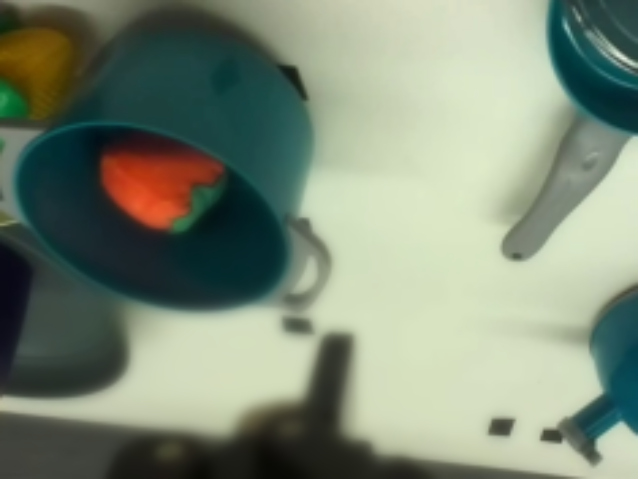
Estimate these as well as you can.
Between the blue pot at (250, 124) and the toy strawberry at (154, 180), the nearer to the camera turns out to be the blue pot.
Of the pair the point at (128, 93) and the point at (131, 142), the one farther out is the point at (131, 142).
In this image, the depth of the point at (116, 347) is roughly 0.486 metres.
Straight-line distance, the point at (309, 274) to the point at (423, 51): 0.174 metres.
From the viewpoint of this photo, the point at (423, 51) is 0.311 metres away.
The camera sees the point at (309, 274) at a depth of 0.439 metres.
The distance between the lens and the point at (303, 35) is 0.316 metres.
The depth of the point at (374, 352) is 0.500 metres.
